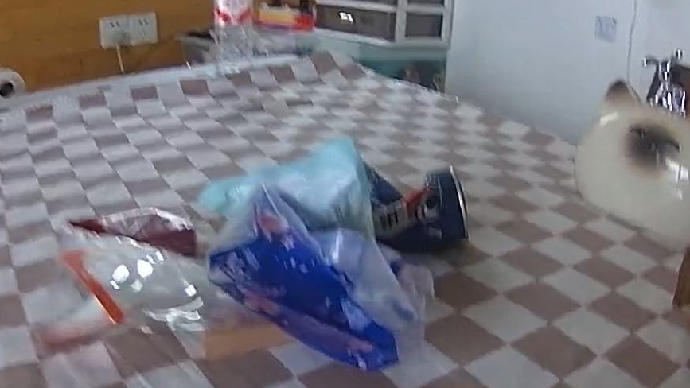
### If the white cat-shaped ceramic at 667,173 is tapped gently on its left side as the camera sees it, so it shifts a bit, are the blue plastic wrapper at 345,296 and the white cat-shaped ceramic at 667,173 closer together or further apart afterwards? Return JSON.
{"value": "further apart"}

### In normalised coordinates running from -1 at the right edge to +1 at the left edge, is the white cat-shaped ceramic at 667,173's horizontal coordinate negative or positive? Return JSON.
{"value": "negative"}

